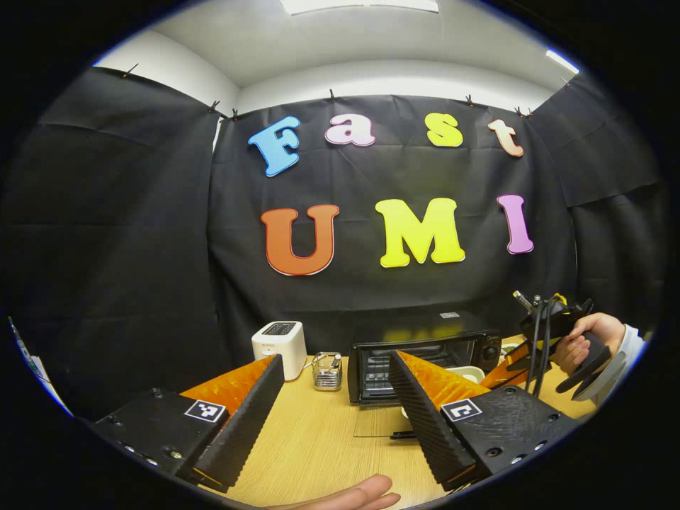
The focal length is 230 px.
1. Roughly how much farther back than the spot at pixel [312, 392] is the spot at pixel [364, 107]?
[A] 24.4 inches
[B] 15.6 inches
B
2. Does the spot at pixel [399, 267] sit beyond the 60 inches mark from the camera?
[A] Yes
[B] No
B
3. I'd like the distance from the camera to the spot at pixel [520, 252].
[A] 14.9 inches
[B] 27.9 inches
B
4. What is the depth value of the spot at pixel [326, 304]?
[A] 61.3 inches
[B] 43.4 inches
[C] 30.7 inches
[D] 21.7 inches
C
